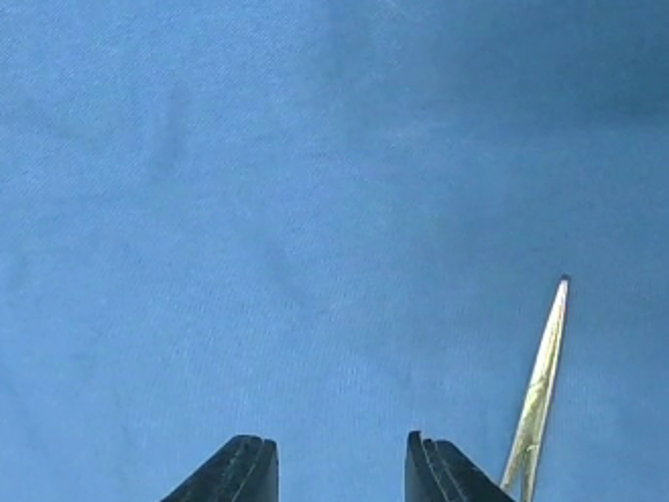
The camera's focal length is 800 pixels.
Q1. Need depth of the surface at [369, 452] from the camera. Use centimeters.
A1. Depth: 26.2cm.

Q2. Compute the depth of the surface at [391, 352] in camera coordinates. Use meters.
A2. Maybe 0.243m.

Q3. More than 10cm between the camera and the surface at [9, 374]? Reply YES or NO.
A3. YES

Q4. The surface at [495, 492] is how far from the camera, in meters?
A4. About 0.106m from the camera.

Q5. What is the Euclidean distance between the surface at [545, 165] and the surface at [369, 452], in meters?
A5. Around 0.111m.

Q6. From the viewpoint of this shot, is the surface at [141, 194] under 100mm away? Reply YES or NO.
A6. NO

